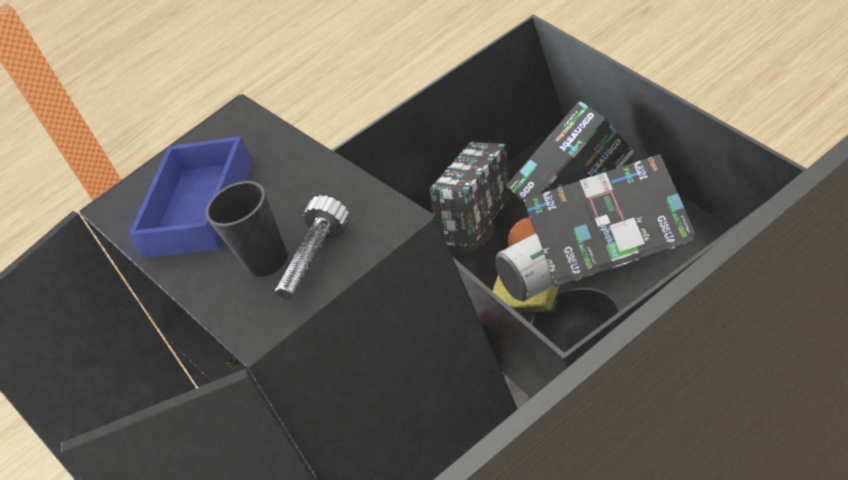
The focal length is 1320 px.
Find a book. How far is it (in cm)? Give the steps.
Location: (609, 220)
Edge pixels: (540, 243), (678, 197)
Size in pixels = √((678 - 540)² + (243 - 197)²) = 145 px
True size ≈ 19.4 cm
Depth = focal length × true size / size in pixels = 1320 × 19.4 / 145 = 176.6 cm
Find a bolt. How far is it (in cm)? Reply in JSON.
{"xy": [321, 227], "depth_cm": 143.0}
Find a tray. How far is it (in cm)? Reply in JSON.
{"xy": [188, 196], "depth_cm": 159.6}
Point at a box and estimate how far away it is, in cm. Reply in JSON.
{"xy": [572, 154], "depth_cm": 189.1}
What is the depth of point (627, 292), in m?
1.896
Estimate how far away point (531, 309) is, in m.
1.843
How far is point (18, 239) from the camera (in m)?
4.017
